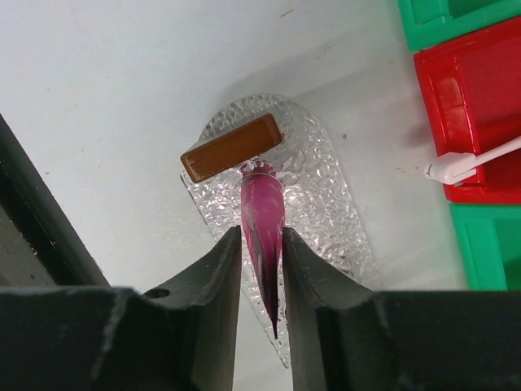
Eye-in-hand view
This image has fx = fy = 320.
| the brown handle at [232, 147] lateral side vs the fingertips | Left. |
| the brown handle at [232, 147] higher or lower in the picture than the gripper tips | Higher. |
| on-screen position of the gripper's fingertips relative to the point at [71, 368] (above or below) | Above. |
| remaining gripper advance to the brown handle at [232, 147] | 5.6 centimeters. |
